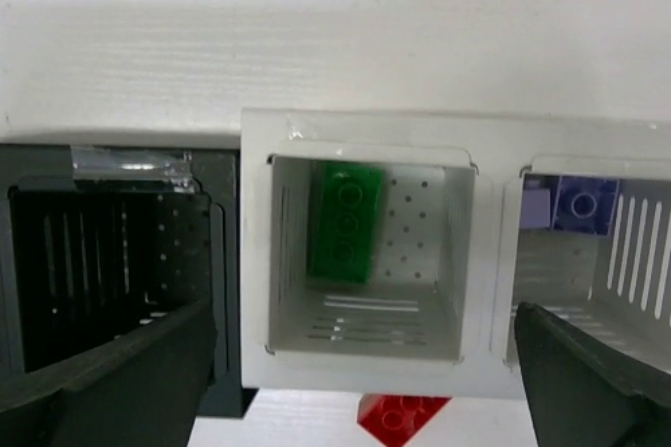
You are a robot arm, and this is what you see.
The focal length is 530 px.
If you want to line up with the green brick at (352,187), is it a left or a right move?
left
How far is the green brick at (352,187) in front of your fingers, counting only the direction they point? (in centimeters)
12.9cm
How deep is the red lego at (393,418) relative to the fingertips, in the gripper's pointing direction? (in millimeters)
44mm
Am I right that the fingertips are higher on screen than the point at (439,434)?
yep
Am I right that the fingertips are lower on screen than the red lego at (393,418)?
nope
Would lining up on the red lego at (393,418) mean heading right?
yep
